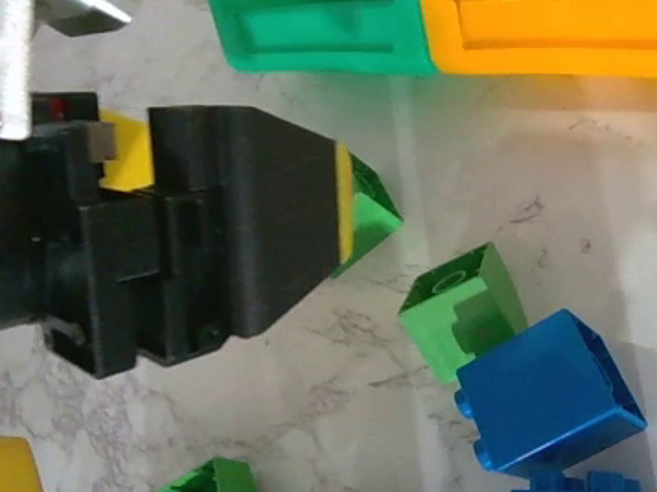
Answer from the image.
To put the blue brick at [549, 402] at the image centre by sliding the object itself, should it move right or left?

left

Would a gripper entering from the left border of the photo reach the blue brick at [549, 402] sooner than one entering from the right border?

no

